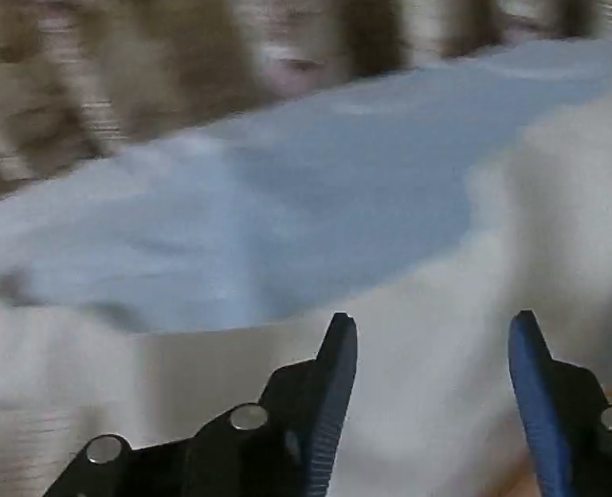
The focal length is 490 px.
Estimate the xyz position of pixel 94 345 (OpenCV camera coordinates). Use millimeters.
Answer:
(-106, 48, 223)

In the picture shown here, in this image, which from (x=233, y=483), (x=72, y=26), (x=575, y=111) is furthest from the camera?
(x=72, y=26)

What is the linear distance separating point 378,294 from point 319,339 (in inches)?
1.22

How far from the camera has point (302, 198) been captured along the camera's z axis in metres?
0.25

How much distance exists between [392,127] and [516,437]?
0.588ft

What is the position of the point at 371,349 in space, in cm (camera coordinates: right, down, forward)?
(2.4, 3.9, 18.5)

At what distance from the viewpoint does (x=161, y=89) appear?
0.49 meters

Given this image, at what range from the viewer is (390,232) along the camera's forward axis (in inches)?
8.59

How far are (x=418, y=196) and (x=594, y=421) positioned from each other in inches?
6.50

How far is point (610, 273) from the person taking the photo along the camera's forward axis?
0.552 ft

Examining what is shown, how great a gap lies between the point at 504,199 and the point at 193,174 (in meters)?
0.18

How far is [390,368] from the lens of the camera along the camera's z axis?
177mm

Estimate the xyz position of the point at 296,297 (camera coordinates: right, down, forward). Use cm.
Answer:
(-0.5, 2.1, 21.1)

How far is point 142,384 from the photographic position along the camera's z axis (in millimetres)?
211

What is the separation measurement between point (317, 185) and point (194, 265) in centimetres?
7.5

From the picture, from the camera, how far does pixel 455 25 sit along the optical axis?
388 millimetres

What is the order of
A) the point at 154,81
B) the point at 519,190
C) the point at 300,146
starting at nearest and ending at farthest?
the point at 519,190 → the point at 300,146 → the point at 154,81

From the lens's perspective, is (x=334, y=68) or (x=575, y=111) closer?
(x=575, y=111)

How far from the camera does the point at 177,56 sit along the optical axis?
500 millimetres

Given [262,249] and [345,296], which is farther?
[262,249]

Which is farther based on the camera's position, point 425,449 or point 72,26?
point 72,26

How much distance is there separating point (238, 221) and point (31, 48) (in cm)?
47.9

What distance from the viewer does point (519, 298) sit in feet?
0.57
